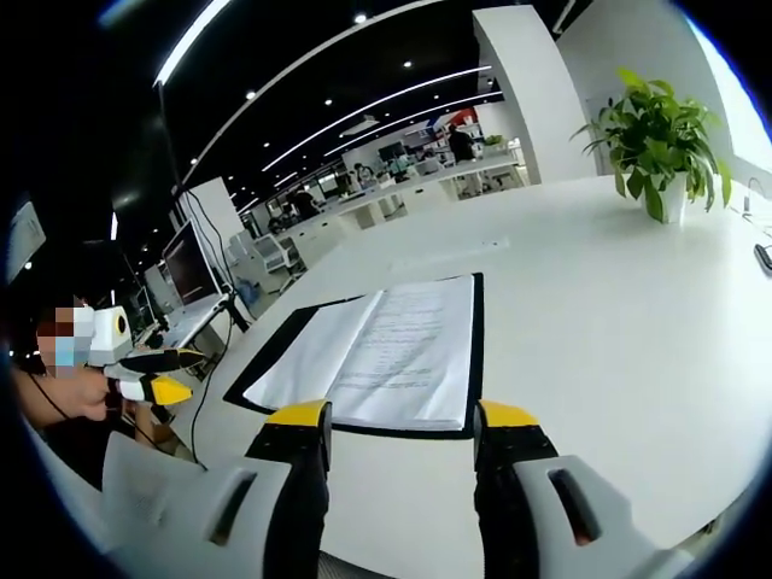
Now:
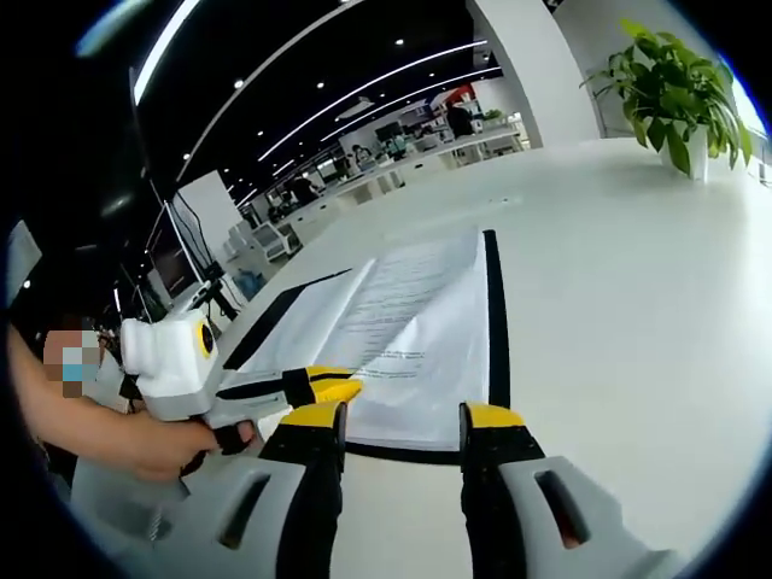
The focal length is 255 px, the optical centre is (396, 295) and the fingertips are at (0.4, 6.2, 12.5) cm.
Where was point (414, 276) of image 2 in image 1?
[417, 309]
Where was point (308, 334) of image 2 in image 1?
[329, 351]
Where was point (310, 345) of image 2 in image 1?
[333, 359]
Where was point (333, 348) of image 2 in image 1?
[354, 361]
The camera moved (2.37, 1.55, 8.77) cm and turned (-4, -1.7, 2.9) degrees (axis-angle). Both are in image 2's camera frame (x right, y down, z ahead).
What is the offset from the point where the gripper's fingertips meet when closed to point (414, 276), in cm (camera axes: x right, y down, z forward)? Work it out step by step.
In image 1: (417, 309)
Lens distortion: small
Without the rotation = (417, 309) rotated by (4, 1.7, -2.9) degrees = (425, 290)
Disparity in y = 290 - 276 = 14 px
Pixels from centre = 290 - 295 = -5 px
Depth = (focal length * move down - pixels from centre * move ahead) / disparity = (255 * 1.55 - (-5) * 8.77) / 14 = (395.25 - (-43.85)) / 14 = 439.1 / 14 = 31.4 cm
Right of the camera = (x - centre x) * depth / focal length = (414 - 396) * 31.4 / 255 = 2.2 cm
Down from the camera = (y - centre y) * depth / focal length = (276 - 295) * 31.4 / 255 = -2.3 cm
From the fingertips = (right, down, depth) - fingertips = (2.2, -2.3, 31.4) - (0.4, 6.2, 12.5) = (1.8, -8.5, 18.9) cm
Between the fingers? no
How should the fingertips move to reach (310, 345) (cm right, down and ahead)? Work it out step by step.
In image 1: (333, 359)
Lens distortion: small
Without the rotation = (333, 359) rotated by (4, 1.7, -2.9) degrees = (345, 343)
Disparity in x = 345 - 310 = 35 px
Pixels from centre = 345 - 396 = -51 px
Depth = (focal length * move right - pixels from centre * move ahead) / disparity = (255 * 2.37 - (-51) * 8.77) / 35 = (604.35 - (-447.27)) / 35 = 1051.62 / 35 = 30.0 cm
Right of the camera ≈ -10.7 cm
Down from the camera ≈ 6.3 cm
From the fingertips = (right, down, depth) - fingertips = (-10.7, 6.3, 30.0) - (0.4, 6.2, 12.5) = (-11.1, 0.1, 17.5) cm
Between the fingers? no
